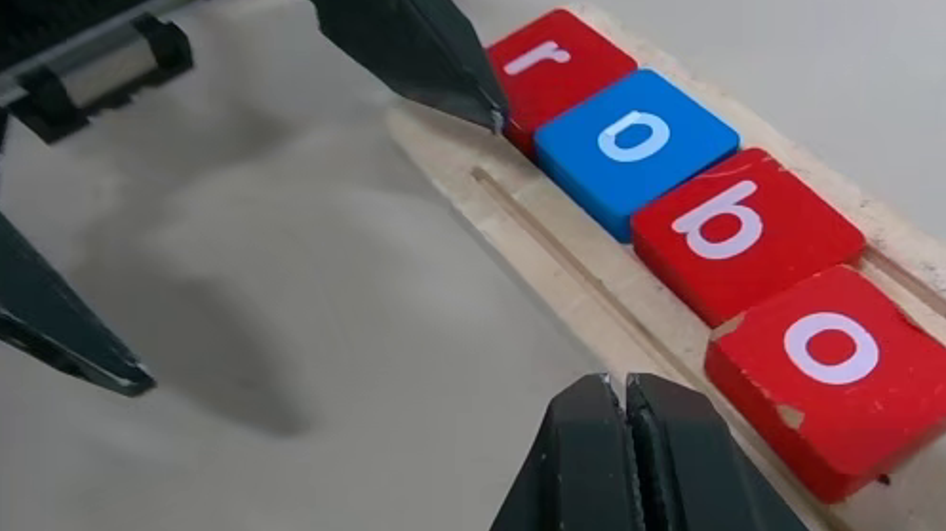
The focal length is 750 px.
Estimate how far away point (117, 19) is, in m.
0.149
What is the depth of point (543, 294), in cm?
14.1
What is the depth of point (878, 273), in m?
0.131
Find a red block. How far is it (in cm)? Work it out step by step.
Pixel: (827, 368)
Edges: (773, 299), (912, 452)
Span in the image = sqrt((912 - 773)^2 + (452 - 299)^2) = 207 px
Real span: about 3.0 cm
Depth = focal length * real span / span in the image = 750 * 3.0 / 207 = 10.9 cm
